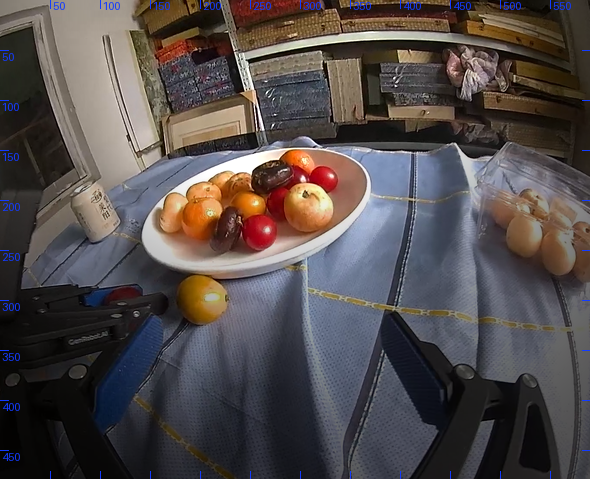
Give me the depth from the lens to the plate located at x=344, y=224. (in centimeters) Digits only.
20.6
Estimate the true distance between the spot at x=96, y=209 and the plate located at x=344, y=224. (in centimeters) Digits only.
35.7
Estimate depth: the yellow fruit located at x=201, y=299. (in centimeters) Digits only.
17.7
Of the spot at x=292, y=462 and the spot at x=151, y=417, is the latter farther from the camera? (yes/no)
Yes
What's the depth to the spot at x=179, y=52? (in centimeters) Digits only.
125.9
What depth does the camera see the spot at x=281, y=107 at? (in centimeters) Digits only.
131.4
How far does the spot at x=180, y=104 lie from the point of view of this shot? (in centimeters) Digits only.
147.2
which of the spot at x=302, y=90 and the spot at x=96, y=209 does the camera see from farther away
spot at x=302, y=90
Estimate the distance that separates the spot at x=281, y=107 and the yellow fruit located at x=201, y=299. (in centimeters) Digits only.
136.1
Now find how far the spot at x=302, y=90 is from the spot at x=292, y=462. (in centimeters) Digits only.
143.0
